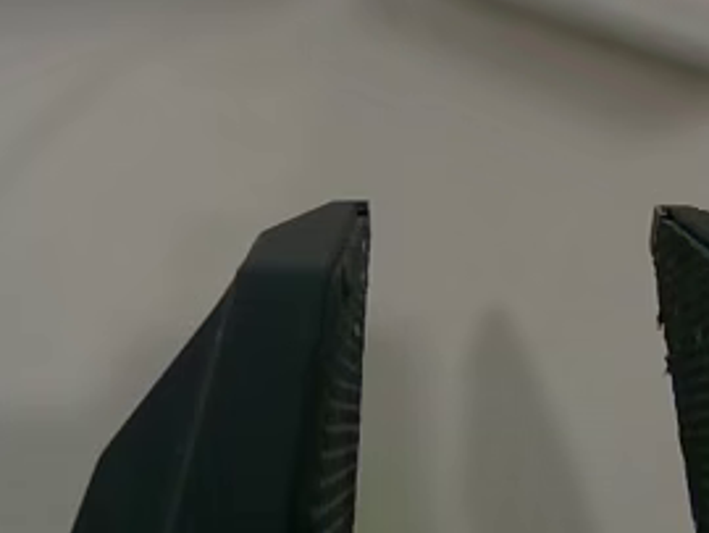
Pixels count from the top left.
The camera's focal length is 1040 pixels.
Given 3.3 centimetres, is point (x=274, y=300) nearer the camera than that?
no
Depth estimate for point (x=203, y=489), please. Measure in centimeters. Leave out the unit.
6.6
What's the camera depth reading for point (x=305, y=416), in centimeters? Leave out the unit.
6.9
